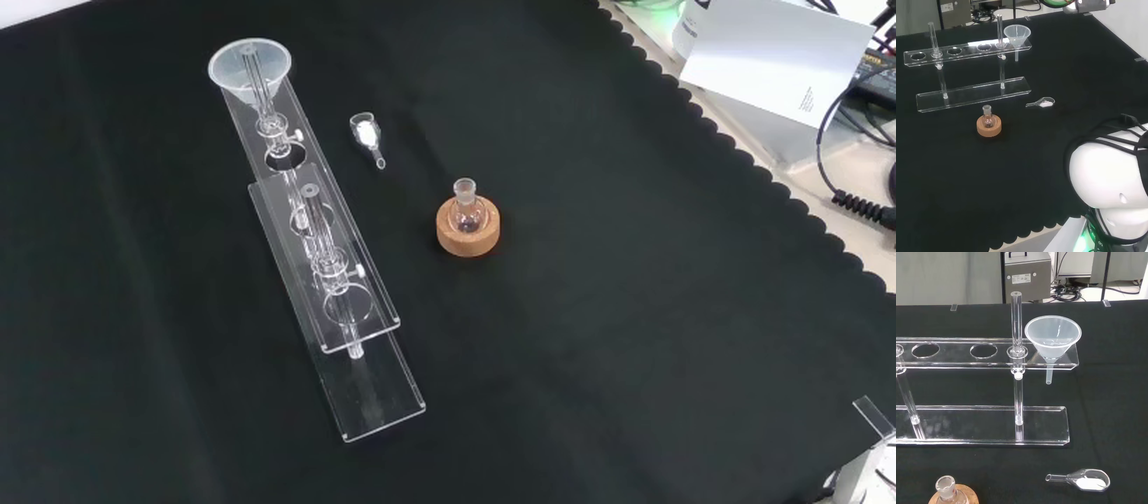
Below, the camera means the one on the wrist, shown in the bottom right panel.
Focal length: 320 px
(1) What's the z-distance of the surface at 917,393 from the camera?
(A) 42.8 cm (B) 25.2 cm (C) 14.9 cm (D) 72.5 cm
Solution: (D) 72.5 cm
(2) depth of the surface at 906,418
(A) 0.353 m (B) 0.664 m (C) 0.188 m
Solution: (B) 0.664 m
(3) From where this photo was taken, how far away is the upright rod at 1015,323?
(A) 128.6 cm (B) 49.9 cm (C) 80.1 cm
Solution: (B) 49.9 cm
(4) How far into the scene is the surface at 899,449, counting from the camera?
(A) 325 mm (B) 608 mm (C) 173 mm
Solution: (B) 608 mm
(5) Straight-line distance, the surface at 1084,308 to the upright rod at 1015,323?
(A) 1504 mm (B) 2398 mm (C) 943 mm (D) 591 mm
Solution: (D) 591 mm
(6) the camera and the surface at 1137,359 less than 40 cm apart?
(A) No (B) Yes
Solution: (A) No
